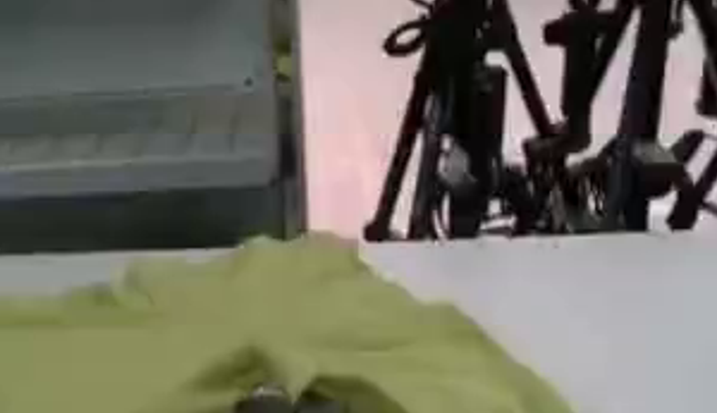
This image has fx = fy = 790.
Looking at this photo, what's the depth of the spot at [72, 235]?
Answer:
Somewhere near 1.30 m.
Say whether the spot at [113, 25] sits closer to the lens than the spot at [216, 366] does. True or false?
Answer:
False
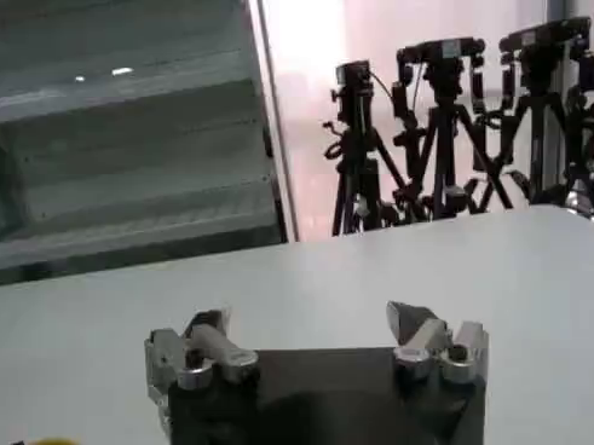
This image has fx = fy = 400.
Looking at this photo, what's the depth of the spot at [484, 131]?
Answer:
Somewhere near 1.20 m.
Say whether the spot at [335, 217] sits closer to the lens than the spot at [529, 348] does. True or false?
Answer:
False
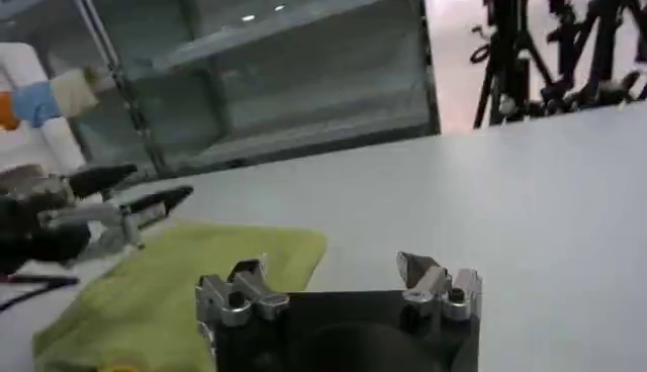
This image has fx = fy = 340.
Looking at this photo, what's the depth of the spot at [149, 166]?
Answer:
Somewhere near 1.36 m.
Say whether the spot at [570, 45] sits closer to the lens than the spot at [91, 106] does. True or false?
Answer:
True
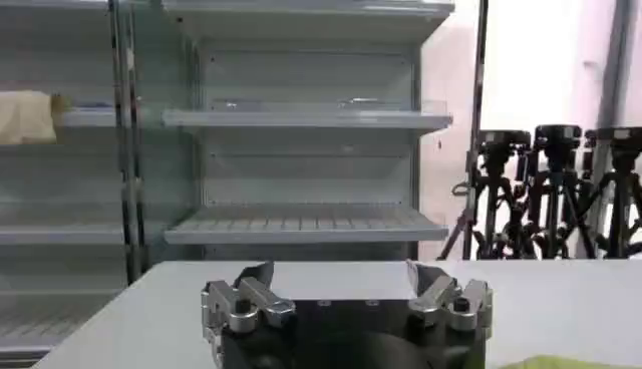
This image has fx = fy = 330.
Looking at this photo, what's the depth of the spot at [455, 240]?
Answer:
Somewhere near 1.42 m.
Say whether the spot at [437, 144] sits closer to the lens than the spot at [569, 22] does. True or false?
Answer:
True
